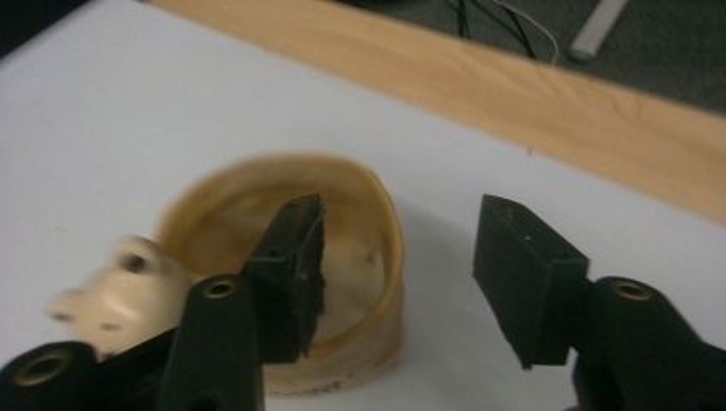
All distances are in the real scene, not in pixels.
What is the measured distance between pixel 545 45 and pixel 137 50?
1.268 m

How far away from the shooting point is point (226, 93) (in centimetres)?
26.1

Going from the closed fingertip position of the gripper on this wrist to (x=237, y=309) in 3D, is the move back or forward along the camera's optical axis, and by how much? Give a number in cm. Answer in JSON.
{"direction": "back", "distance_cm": 5.0}

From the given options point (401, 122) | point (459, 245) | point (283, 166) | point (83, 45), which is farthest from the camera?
point (83, 45)

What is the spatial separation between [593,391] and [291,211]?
0.232ft

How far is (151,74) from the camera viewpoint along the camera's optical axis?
28.2 centimetres

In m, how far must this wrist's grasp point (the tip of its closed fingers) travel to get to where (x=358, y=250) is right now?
0.074

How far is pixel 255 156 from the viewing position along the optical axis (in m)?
0.231

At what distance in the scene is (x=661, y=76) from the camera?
42.33 inches

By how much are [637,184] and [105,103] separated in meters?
0.357

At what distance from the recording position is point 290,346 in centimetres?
7.4

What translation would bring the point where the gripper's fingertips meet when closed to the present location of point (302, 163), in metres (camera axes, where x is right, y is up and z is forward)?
(-0.030, 0.021, 0.016)

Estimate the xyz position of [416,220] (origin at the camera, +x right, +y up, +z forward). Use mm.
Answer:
(28, -8, 193)

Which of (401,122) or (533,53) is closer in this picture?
(401,122)

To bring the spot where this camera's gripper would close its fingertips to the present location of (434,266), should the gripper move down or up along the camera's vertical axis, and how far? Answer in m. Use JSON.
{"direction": "down", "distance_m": 0.023}

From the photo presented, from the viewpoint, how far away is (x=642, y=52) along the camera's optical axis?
1132 millimetres

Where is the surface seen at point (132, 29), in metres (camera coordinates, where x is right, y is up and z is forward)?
(-0.197, 0.150, 0.316)

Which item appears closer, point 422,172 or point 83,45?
point 422,172

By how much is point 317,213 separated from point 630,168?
214mm

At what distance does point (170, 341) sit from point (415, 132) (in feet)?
0.605

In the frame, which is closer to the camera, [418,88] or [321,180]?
[321,180]

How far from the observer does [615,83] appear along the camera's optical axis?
108.3 cm

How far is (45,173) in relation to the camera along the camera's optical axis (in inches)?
9.49

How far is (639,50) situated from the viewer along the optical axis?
113.6 centimetres

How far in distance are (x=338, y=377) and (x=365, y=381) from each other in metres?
0.037

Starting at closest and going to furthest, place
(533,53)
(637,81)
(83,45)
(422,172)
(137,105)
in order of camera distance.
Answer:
(422,172)
(137,105)
(83,45)
(637,81)
(533,53)

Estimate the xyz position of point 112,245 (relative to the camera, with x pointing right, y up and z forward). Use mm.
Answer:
(-140, -23, 206)
